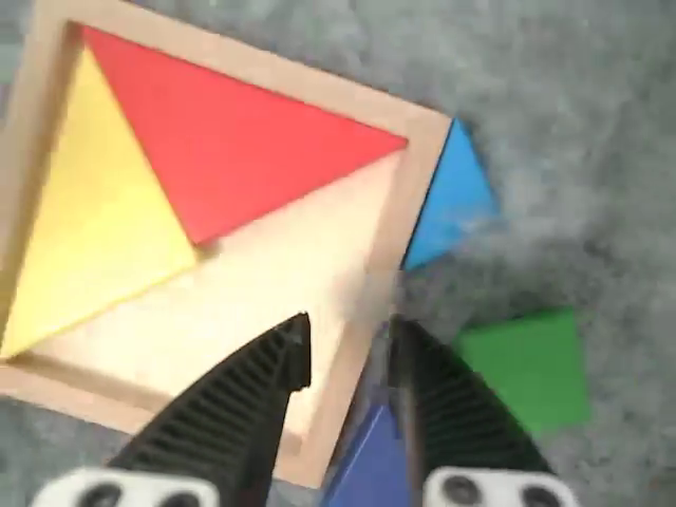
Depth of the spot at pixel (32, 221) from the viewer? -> 15 cm.
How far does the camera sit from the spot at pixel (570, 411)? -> 15 cm.
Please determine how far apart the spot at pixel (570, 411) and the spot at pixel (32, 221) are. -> 18 cm.
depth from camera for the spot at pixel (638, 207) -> 15 cm.
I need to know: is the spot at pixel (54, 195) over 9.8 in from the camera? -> No.
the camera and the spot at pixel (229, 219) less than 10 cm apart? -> No.
